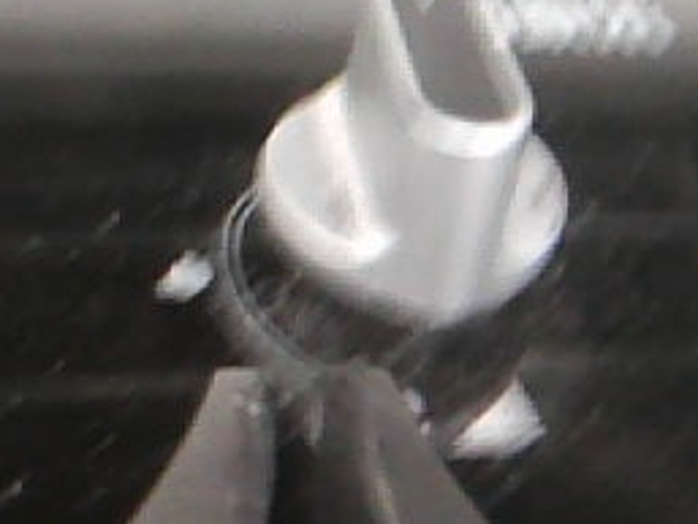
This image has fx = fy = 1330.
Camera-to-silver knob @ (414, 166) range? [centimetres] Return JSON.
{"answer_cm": 16.8}
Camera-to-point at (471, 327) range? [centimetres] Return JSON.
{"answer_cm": 19.1}
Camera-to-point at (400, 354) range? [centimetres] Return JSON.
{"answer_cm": 18.4}
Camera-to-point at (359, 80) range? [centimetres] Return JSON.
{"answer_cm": 18.7}
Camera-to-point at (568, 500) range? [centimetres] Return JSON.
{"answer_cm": 17.3}
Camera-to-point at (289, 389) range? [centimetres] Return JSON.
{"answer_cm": 17.6}
